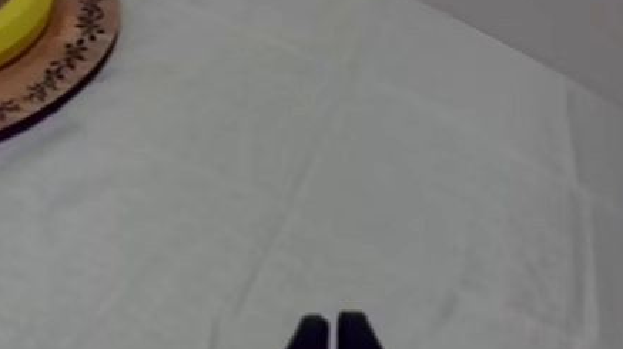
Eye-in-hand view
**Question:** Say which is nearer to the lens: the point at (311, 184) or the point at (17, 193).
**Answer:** The point at (17, 193).

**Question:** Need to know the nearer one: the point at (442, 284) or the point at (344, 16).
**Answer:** The point at (442, 284).

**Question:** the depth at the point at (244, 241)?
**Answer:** 32.9cm.

